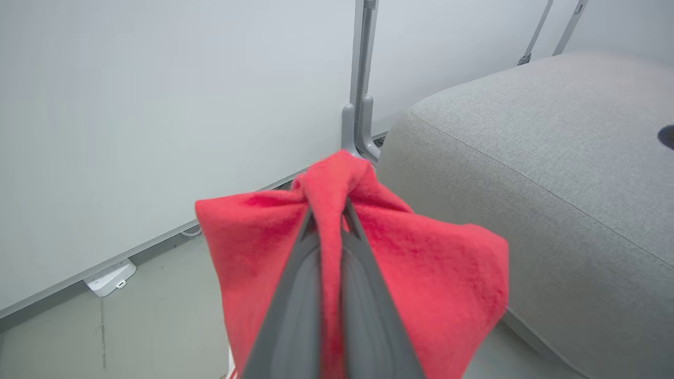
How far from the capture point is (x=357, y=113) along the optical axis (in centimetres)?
78.6

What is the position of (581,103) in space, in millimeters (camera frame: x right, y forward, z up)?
(464, 465, 146)

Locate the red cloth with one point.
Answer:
[420,284]

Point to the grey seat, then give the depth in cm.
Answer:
(553, 173), 35.0 cm

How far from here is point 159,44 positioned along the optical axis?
40.1 cm

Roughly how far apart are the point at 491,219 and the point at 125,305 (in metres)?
0.756

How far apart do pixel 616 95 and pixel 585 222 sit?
390mm

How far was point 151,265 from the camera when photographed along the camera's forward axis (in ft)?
2.050

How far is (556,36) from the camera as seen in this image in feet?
3.644

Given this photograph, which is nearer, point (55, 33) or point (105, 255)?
point (55, 33)

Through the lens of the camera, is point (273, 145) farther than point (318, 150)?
No

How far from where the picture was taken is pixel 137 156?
472 millimetres

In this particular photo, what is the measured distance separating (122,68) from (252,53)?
0.214 m

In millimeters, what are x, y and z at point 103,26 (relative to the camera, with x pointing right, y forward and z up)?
(-329, 349, 220)

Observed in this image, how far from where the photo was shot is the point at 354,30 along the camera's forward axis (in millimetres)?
607

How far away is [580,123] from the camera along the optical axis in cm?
41.3

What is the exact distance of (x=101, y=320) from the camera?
52.4 cm

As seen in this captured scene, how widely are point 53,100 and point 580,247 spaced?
0.754 metres

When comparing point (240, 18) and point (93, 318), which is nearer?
point (240, 18)
